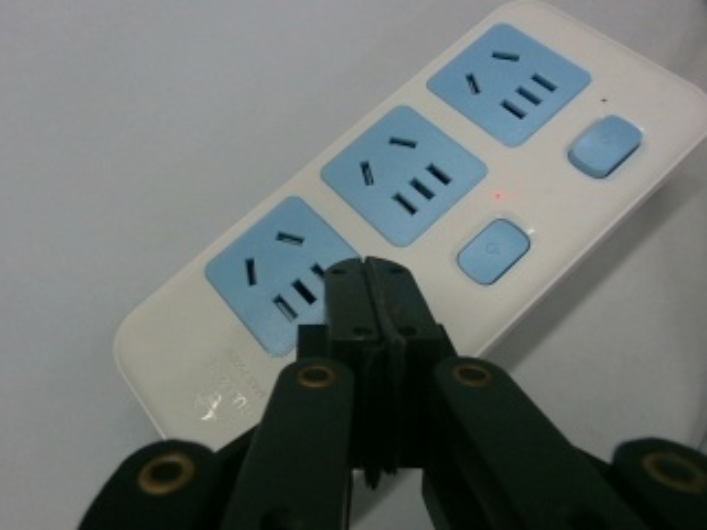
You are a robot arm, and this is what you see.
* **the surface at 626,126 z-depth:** 5 in
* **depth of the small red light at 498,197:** 5 in
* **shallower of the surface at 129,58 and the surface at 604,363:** the surface at 604,363
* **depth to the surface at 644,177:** 5 in
